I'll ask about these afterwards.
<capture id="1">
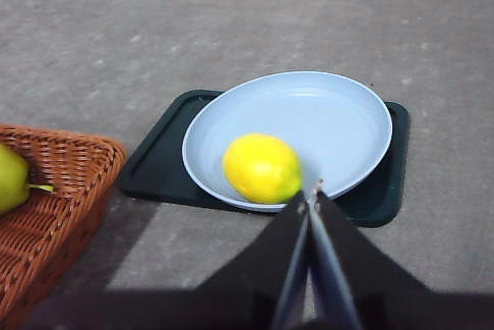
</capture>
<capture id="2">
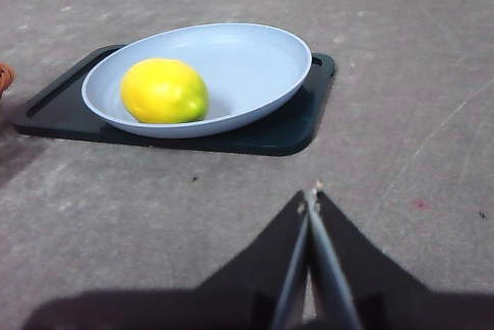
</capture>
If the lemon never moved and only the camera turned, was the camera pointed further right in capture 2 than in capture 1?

yes

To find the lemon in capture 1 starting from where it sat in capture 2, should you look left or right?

right

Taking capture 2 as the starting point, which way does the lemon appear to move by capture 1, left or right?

right

